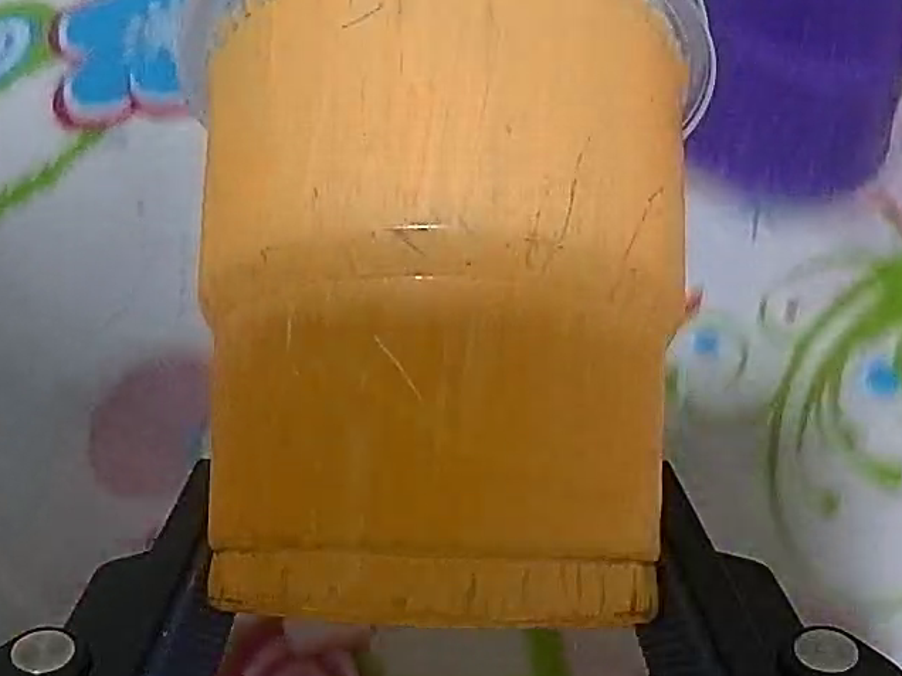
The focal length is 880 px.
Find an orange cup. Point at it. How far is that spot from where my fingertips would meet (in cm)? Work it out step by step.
Where the fingertips would meet: at (438, 501), depth: about 12.9 cm
Orange cup: at (440, 285), depth: about 8.3 cm
Forward = object depth - fingertip depth = 8.3 - 12.9 = -4.6 cm
Right of the fingertips: about 0.0 cm
Down from the fingertips: about -3.4 cm
Total distance = sqrt(forward^2 + right^2 + down^2) = sqrt((-4.6)^2 + 0.0^2 + (-3.4)^2) = 5.7 cm
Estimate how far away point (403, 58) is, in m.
0.089
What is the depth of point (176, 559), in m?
0.091
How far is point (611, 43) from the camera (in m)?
0.094
